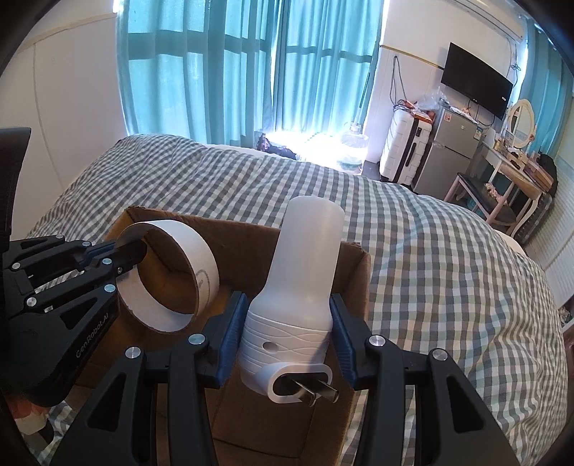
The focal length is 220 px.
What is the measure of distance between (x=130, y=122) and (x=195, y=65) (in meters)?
0.510

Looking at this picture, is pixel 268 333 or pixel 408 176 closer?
pixel 268 333

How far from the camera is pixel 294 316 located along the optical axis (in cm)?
8.9

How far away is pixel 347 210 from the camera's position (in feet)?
0.989

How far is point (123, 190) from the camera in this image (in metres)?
0.337

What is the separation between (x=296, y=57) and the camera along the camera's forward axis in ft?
5.040

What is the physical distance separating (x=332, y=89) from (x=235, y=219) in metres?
2.038

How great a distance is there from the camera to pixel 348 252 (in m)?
0.150

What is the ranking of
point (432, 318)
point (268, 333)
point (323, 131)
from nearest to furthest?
point (268, 333)
point (432, 318)
point (323, 131)

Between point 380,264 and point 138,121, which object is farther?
point 138,121

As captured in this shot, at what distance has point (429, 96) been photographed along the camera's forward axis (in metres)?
1.288

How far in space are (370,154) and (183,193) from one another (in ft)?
6.705

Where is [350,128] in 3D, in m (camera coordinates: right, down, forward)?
(0.450, -0.798, 1.390)

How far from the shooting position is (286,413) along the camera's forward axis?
16.1 cm

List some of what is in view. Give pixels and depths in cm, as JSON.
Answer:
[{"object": "plug-in light", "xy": [297, 286], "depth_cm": 9.8}]

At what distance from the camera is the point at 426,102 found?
4.281 feet

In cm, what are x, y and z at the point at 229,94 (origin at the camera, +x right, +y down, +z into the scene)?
(-39.2, -98.5, 122.1)

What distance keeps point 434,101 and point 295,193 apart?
1.802 m
